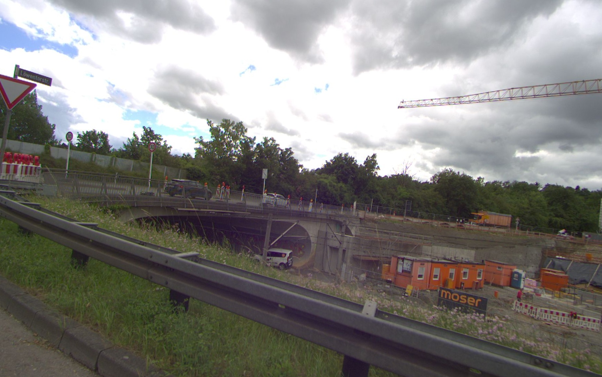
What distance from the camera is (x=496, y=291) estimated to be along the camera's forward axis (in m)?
36.3

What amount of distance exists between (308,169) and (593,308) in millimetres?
43359

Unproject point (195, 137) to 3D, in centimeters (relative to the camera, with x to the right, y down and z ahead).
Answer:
(-1448, -665, 4741)

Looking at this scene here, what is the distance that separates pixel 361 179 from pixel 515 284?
98.4 feet

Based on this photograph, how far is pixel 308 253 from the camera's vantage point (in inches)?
1499

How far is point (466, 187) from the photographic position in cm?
7312

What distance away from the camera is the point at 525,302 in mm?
36239

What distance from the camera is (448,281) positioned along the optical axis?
115ft

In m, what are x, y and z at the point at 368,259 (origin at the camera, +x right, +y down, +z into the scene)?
(6.95, 7.02, 35.56)

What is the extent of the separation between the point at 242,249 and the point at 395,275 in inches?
675

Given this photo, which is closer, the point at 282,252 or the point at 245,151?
the point at 282,252

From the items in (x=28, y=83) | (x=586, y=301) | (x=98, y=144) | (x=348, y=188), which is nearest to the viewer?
(x=28, y=83)

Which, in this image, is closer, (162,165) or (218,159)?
(162,165)

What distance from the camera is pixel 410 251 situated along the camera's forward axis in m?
41.2

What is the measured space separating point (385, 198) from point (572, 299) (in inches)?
1269

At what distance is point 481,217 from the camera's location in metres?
70.9

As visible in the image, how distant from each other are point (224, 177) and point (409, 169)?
144 ft

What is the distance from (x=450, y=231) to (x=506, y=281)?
1078 cm

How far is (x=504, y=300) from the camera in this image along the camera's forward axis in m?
36.7

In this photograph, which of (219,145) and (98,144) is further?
(98,144)

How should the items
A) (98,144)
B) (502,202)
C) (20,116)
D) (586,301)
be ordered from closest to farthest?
(586,301) → (20,116) → (98,144) → (502,202)

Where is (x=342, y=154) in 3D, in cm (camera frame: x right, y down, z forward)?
(850, -669, 7067)

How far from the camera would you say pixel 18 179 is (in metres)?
9.71
